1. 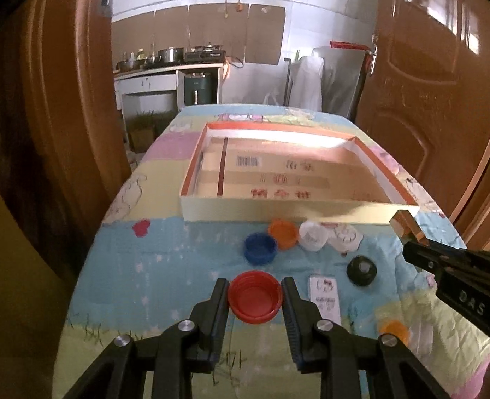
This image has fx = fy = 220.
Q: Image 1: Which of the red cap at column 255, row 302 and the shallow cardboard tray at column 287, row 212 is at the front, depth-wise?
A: The red cap
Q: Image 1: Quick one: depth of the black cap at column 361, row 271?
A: 17 centimetres
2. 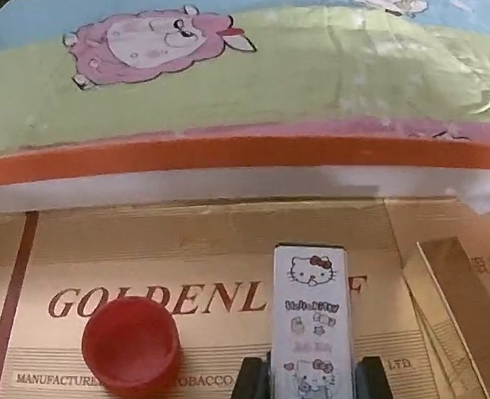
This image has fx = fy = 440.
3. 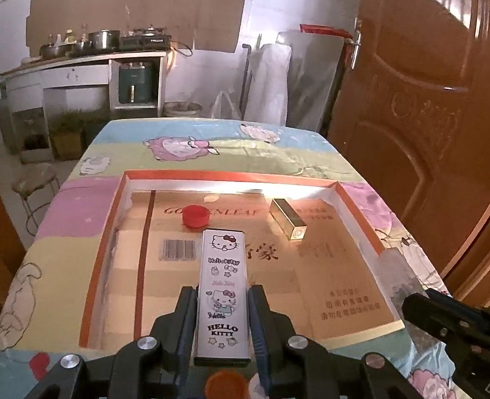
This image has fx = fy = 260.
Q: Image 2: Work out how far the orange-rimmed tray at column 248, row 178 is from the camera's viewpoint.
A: 16 centimetres
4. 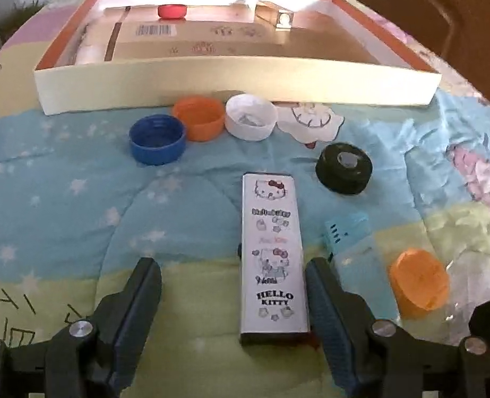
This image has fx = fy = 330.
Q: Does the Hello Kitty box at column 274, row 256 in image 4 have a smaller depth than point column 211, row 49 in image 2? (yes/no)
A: Yes
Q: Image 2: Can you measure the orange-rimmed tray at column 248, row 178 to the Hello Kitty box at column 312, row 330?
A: 6 centimetres
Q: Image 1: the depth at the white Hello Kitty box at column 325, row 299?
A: 15 centimetres
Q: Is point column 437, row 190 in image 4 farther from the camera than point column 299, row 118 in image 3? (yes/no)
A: No
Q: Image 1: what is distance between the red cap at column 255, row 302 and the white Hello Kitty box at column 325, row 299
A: 7 centimetres
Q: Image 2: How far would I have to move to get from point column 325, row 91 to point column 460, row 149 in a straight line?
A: 9 centimetres
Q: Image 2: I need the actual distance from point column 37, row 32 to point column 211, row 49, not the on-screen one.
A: 15 centimetres
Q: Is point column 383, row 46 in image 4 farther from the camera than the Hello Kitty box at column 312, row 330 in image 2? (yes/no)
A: Yes
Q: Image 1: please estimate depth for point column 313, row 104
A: 138 centimetres
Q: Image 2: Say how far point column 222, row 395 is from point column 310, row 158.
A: 9 centimetres
